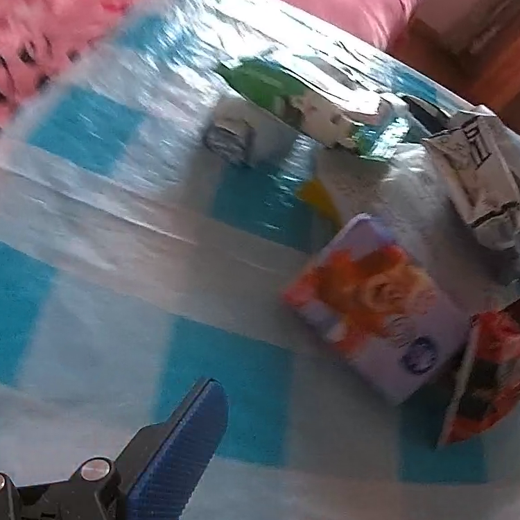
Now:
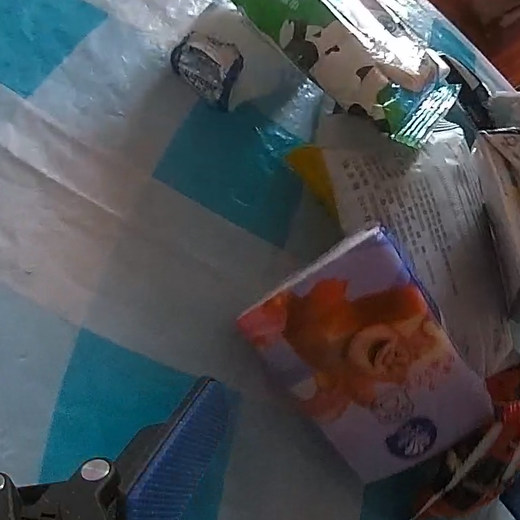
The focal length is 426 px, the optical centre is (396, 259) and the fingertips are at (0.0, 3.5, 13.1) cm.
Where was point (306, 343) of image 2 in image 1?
[332, 298]
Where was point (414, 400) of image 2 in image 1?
[414, 324]
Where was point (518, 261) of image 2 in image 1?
[464, 217]
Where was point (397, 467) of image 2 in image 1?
[415, 384]
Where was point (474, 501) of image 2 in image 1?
[485, 409]
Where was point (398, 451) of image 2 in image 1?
[411, 368]
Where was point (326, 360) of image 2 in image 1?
[348, 306]
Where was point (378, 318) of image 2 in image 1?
[375, 270]
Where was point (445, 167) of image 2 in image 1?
[411, 174]
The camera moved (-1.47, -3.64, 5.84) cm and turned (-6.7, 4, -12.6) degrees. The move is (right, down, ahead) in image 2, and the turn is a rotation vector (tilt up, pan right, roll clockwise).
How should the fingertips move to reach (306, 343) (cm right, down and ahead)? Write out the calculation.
In image 1: (332, 298)
Lens distortion: small
Without the rotation = (332, 298) rotated by (6.7, -4, 12.6) degrees = (300, 230)
Shift in y = 230 − 343 = -113 px
Pixels from centre = 230 − 259 = -29 px
Depth = (focal length × move down − pixels from centre × move ahead) ÷ shift = (426 × (-3.64) − (-29) × 5.84) ÷ (-113) = (-1550.64 − (-169.36)) ÷ (-113) = -1381.28 ÷ (-113) = 12.2 cm
Right of the camera = (x − centre x) × depth ÷ focal length = (306 − 396) × 12.2 ÷ 426 = -2.6 cm
Down from the camera = (y − centre y) × depth ÷ focal length = (343 − 259) × 12.2 ÷ 426 = 2.4 cm
Offset = (right, down, depth) − fingertips = (-2.6, 2.4, 12.2) − (0.0, 3.5, 13.1) = (-2.6, -1.1, -0.9) cm
Is that point where the fingertips would close? maybe
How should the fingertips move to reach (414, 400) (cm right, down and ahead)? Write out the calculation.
In image 1: (414, 324)
Lens distortion: small
Without the rotation = (414, 324) rotated by (6.7, -4, 12.6) degrees = (375, 273)
Shift in y = 273 − 400 = -127 px
Pixels from centre = 273 − 259 = 14 px
Depth = (focal length × move down − pixels from centre × move ahead) ÷ shift = (426 × (-3.64) − 14 × 5.84) ÷ (-127) = (-1550.64 − 81.76) ÷ (-127) = -1632.4 ÷ (-127) = 12.9 cm
Right of the camera ≈ 0.6 cm
Down from the camera ≈ 4.4 cm
Offset = (right, down, depth) − fingertips = (0.6, 4.4, 12.9) − (0.0, 3.5, 13.1) = (0.6, 0.9, -0.2) cm
Is that point where the fingertips would close? yes
